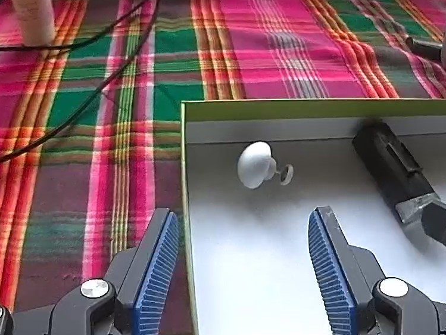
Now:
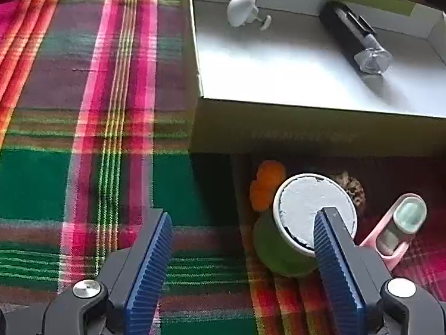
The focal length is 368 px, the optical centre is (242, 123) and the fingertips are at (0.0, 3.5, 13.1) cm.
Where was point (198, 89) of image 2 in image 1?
out of view
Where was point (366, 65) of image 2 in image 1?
[410, 217]
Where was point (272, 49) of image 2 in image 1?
[295, 212]
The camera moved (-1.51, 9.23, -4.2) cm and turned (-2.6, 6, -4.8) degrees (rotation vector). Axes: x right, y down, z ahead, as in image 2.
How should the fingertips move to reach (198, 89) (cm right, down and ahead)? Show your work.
Match in image 1: out of view, so can't triangulate
Depth by eye ≈ 15.3 cm
Right of the camera = (x - centre x) × depth / focal length = (198 - 242) × 15.3 / 368 = -1.8 cm
Down from the camera = (y - centre y) × depth / focal length = (89 - 123) × 15.3 / 368 = -1.4 cm
From the fingertips = (right, down, depth) - fingertips = (-1.8, -1.4, 15.3) - (0.0, 3.5, 13.1) = (-1.8, -4.9, 2.2) cm
Between the fingers? no
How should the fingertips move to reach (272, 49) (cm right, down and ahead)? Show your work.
Match in image 1: (295, 212)
Lens distortion: small
Without the rotation = (295, 212) rotated by (2.6, -6, 4.8) degrees = (249, 196)
Shift in y = 196 - 49 = 147 px
Pixels from centre = 196 - 123 = 73 px
Depth = (focal length × move down - pixels from centre × move ahead) / shift = (368 × 9.23 - 73 × (-4.2)) / 147 = (3396.64 - (-306.6)) / 147 = 3703.24 / 147 = 25.2 cm
Right of the camera = (x - centre x) × depth / focal length = (272 - 242) × 25.2 / 368 = 2.1 cm
Down from the camera = (y - centre y) × depth / focal length = (49 - 123) × 25.2 / 368 = -5.1 cm
From the fingertips = (right, down, depth) - fingertips = (2.1, -5.1, 25.2) - (0.0, 3.5, 13.1) = (2.1, -8.6, 12.1) cm
Between the fingers? no
